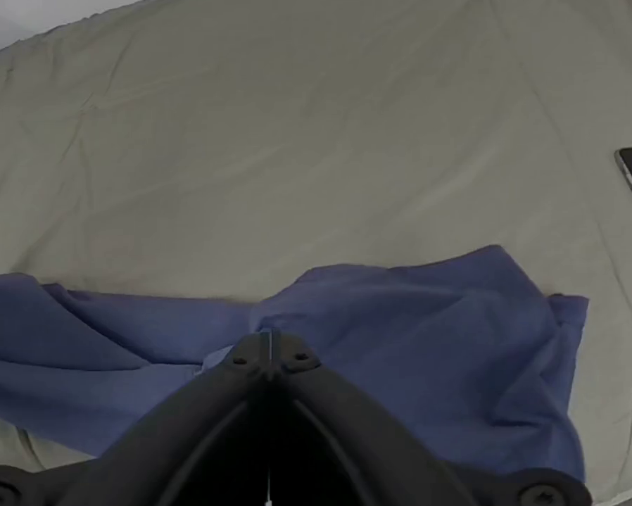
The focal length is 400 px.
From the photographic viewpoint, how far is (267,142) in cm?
41.0

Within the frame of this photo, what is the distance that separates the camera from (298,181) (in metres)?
0.37

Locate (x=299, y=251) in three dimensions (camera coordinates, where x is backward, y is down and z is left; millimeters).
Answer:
(-331, -1, 13)

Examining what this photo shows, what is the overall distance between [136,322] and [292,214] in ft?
0.53

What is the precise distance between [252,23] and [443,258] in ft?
1.77

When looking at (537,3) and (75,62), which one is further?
(75,62)

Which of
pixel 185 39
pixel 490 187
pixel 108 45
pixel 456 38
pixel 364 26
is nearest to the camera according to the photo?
pixel 490 187

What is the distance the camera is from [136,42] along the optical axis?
2.164 feet

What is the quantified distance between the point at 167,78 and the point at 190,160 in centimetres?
21.8

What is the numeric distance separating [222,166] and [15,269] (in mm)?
265

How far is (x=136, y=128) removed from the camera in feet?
1.54

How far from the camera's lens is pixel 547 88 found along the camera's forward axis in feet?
1.27

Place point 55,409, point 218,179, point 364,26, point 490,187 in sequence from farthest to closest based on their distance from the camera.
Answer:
1. point 364,26
2. point 218,179
3. point 490,187
4. point 55,409

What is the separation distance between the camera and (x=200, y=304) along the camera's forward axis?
0.31 meters

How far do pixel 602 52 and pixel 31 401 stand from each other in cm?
72.9

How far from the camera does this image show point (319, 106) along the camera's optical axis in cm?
43.0

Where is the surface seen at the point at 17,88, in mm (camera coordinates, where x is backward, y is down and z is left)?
(-666, -339, 668)

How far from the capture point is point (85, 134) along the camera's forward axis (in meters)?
0.48

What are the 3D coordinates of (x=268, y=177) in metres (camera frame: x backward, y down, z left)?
(-0.382, -0.073, 0.046)

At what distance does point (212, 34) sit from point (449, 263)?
576 mm

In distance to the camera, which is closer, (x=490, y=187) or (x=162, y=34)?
(x=490, y=187)

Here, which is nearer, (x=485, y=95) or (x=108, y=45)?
(x=485, y=95)

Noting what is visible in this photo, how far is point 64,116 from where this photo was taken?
0.53 m
